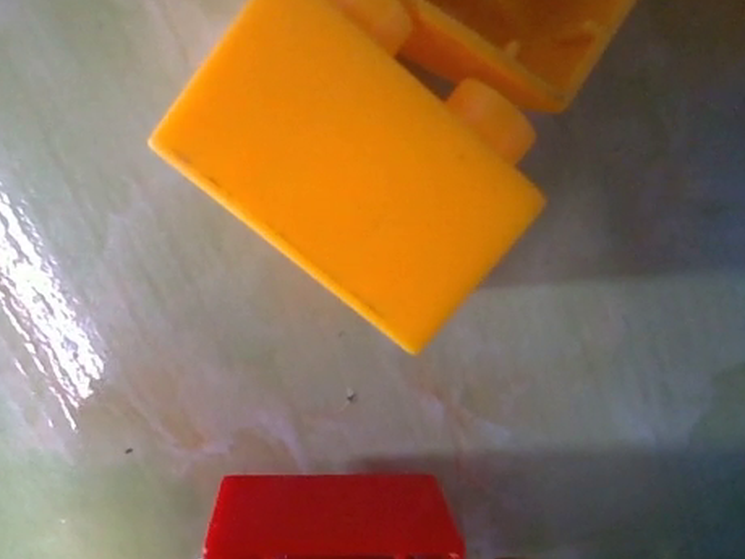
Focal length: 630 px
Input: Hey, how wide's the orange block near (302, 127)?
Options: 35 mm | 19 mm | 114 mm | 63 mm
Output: 19 mm
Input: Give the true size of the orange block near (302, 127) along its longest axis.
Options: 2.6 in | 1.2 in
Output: 1.2 in
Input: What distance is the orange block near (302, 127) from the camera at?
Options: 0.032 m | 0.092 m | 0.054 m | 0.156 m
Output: 0.054 m
